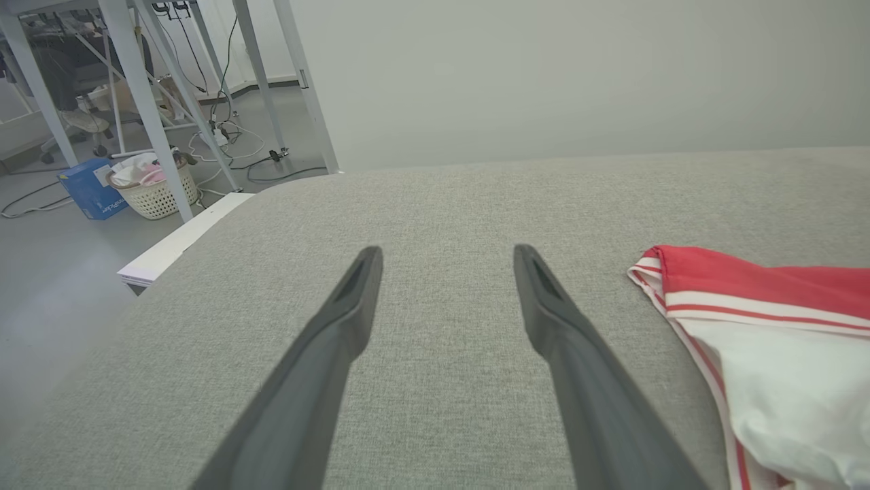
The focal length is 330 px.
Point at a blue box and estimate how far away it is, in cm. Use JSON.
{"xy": [95, 196], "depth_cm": 125.3}
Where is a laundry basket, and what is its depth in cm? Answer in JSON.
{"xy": [149, 199], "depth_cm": 116.3}
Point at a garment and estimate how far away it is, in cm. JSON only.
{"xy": [769, 322], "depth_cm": 18.1}
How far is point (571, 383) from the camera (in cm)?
6.8
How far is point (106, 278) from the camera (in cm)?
99.2
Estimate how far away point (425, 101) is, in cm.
62.5
